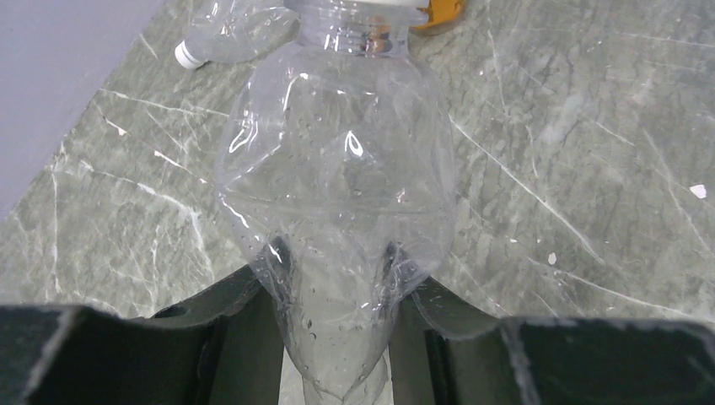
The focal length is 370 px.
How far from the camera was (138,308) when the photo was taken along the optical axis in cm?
35.6

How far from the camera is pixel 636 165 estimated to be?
0.265 meters

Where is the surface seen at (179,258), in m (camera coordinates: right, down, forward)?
(-0.177, 0.053, 0.361)

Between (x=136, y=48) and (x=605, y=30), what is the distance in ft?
1.799

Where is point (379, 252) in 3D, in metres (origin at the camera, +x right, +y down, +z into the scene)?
(0.005, 0.011, 0.084)

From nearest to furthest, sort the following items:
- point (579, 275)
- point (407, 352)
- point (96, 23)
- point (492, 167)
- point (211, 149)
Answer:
point (407, 352)
point (579, 275)
point (492, 167)
point (211, 149)
point (96, 23)

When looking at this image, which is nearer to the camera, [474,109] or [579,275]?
[579,275]

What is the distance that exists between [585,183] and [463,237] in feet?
0.324

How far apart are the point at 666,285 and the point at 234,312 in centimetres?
28.3

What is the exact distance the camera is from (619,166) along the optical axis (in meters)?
0.268

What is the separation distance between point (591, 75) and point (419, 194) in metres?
0.294

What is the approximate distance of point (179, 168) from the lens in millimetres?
398

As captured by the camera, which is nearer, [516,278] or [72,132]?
[516,278]

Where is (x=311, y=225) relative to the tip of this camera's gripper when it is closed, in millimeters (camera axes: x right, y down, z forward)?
(-4, -13, -68)

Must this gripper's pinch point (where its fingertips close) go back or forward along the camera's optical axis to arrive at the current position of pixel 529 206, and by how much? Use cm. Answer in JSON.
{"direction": "forward", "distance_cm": 12.9}

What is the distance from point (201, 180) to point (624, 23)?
1.367 ft

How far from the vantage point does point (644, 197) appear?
0.257 m

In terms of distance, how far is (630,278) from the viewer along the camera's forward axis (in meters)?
0.245

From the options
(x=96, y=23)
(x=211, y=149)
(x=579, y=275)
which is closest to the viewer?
(x=579, y=275)

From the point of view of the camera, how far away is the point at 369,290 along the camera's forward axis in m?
0.085

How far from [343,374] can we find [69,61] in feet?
1.822

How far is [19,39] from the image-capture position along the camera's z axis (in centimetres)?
41.0

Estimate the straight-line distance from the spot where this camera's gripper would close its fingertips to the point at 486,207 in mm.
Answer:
177

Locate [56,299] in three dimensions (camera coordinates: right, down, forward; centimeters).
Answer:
(-32.8, 10.3, 39.3)

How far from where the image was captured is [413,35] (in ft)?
1.184

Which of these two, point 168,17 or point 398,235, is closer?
point 398,235

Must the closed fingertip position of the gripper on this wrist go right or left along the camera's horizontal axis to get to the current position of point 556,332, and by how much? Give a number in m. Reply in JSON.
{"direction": "right", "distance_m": 0.025}
